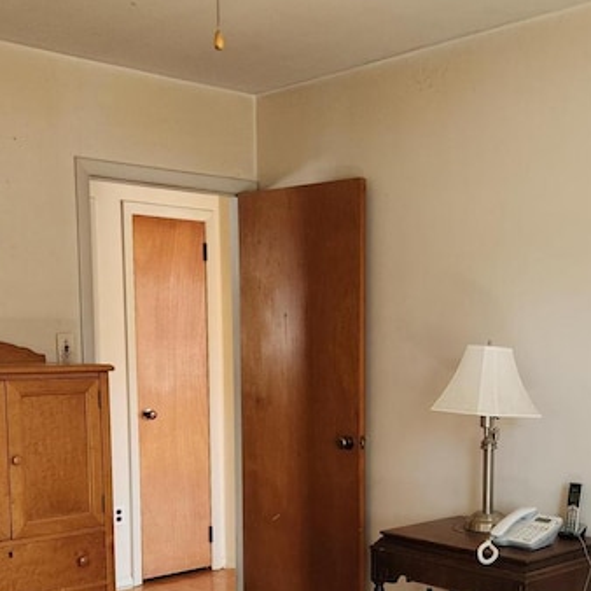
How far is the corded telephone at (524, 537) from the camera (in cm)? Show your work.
Edge pixels: (475, 552), (563, 524)
Actual span across the line of sight: about 30.5 cm
Span in the image = sqrt((563 - 475)^2 + (552 - 524)^2) = 92 px
Focal length: about 940 px
Distance = focal length * actual span / span in the image = 940 * 30.5 / 92 = 311.6 cm
